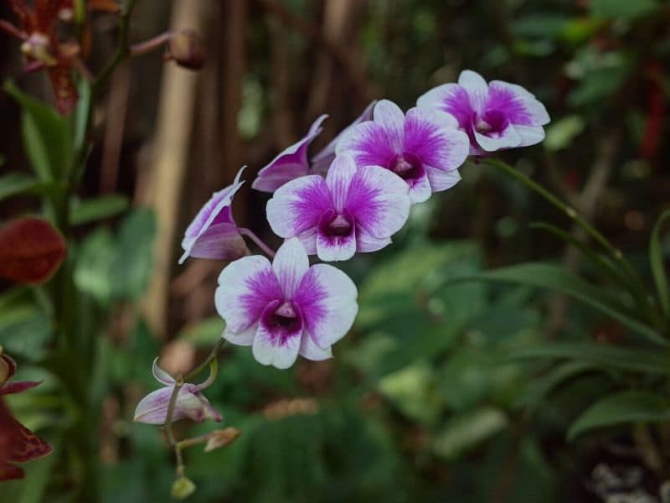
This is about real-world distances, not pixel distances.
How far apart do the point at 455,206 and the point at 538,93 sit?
1.94 feet

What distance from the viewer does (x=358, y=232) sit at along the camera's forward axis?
0.35 m

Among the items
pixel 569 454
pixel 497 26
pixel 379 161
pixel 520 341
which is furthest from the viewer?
pixel 497 26

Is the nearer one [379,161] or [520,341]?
[379,161]

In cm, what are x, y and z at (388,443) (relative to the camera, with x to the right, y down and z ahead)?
(8, 28, 97)

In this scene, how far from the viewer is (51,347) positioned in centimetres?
97

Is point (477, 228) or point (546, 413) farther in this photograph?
point (477, 228)

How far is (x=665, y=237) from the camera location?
130 cm

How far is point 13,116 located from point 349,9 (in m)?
0.83

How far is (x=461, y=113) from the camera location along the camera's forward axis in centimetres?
40

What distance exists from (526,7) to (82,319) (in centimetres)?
98

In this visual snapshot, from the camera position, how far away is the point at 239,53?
4.43 ft

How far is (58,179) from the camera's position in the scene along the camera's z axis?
712mm

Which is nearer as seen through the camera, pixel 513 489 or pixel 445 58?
pixel 513 489

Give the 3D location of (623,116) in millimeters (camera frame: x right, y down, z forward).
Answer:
(475, -223, 1086)

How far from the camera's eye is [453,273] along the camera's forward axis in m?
1.05

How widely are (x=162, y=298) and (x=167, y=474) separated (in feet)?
1.41

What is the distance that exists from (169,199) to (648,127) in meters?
0.86

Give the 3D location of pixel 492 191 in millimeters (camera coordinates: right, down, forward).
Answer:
(360, -137, 1505)

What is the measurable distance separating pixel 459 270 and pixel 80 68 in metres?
0.69

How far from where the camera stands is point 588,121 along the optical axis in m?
1.18

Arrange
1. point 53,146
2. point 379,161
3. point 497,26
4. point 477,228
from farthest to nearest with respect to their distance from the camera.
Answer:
point 477,228, point 497,26, point 53,146, point 379,161

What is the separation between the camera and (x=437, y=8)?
1.57 meters
